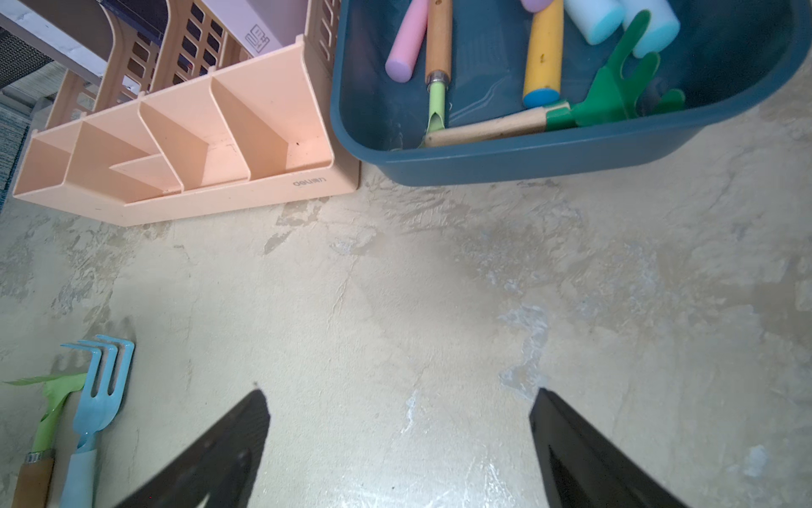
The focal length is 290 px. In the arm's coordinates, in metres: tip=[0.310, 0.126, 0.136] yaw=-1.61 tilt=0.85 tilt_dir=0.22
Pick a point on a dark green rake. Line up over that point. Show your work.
Dark green rake: pixel (615, 96)
Where the gripper would land: (451, 389)
Error right in the picture ≈ 0.134 m
Error up in the picture ≈ 0.187 m
Picture right, in the arm's axes = (cos(yaw), sin(yaw)) = (cos(-1.61), sin(-1.61)) = (-0.039, -0.999)
Picture up, in the arm's axes = (-sin(yaw), cos(yaw)) = (0.999, -0.039)
Move = error right × picture right + error up × picture up = 0.134 × (-0.039, -0.999) + 0.187 × (0.999, -0.039) = (0.182, -0.141) m
New position = tip + move = (0.310, 0.126) + (0.182, -0.141) = (0.492, -0.015) m
Distance to move = √(0.182² + (-0.141)²) = 0.230 m
Lined up before the move (within 0.02 m)? 0.230 ≥ 0.02, so no
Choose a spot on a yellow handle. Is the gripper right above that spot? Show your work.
Yellow handle: pixel (543, 53)
Where the gripper would land: (451, 389)
Error right in the picture ≈ 0.086 m
Error up in the picture ≈ 0.216 m
Picture right, in the arm's axes = (cos(yaw), sin(yaw)) = (cos(-1.61), sin(-1.61)) = (-0.039, -0.999)
Picture up, in the arm's axes = (-sin(yaw), cos(yaw)) = (0.999, -0.039)
Move = error right × picture right + error up × picture up = 0.086 × (-0.039, -0.999) + 0.216 × (0.999, -0.039) = (0.212, -0.094) m
New position = tip + move = (0.310, 0.126) + (0.212, -0.094) = (0.522, 0.032) m
Distance to move = √(0.212² + (-0.094)²) = 0.232 m
Lined up (within 0.02 m)? 0.232 ≥ 0.02, so no
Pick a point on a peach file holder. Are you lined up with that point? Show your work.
Peach file holder: pixel (219, 197)
Where the gripper would land: (451, 389)
Error right in the picture ≈ -0.208 m
Error up in the picture ≈ 0.155 m
Picture right, in the arm's axes = (cos(yaw), sin(yaw)) = (cos(-1.61), sin(-1.61)) = (-0.039, -0.999)
Picture up, in the arm's axes = (-sin(yaw), cos(yaw)) = (0.999, -0.039)
Move = error right × picture right + error up × picture up = -0.208 × (-0.039, -0.999) + 0.155 × (0.999, -0.039) = (0.163, 0.202) m
New position = tip + move = (0.310, 0.126) + (0.163, 0.202) = (0.473, 0.328) m
Distance to move = √(0.163² + 0.202²) = 0.260 m
Lined up (within 0.02 m)? 0.260 ≥ 0.02, so no
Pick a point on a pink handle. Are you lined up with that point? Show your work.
Pink handle: pixel (406, 44)
Where the gripper would land: (451, 389)
Error right in the picture ≈ -0.020 m
Error up in the picture ≈ 0.271 m
Picture right, in the arm's axes = (cos(yaw), sin(yaw)) = (cos(-1.61), sin(-1.61)) = (-0.039, -0.999)
Picture up, in the arm's axes = (-sin(yaw), cos(yaw)) = (0.999, -0.039)
Move = error right × picture right + error up × picture up = -0.020 × (-0.039, -0.999) + 0.271 × (0.999, -0.039) = (0.272, 0.009) m
New position = tip + move = (0.310, 0.126) + (0.272, 0.009) = (0.582, 0.135) m
Distance to move = √(0.272² + 0.009²) = 0.272 m
Lined up (within 0.02 m)? 0.272 ≥ 0.02, so no
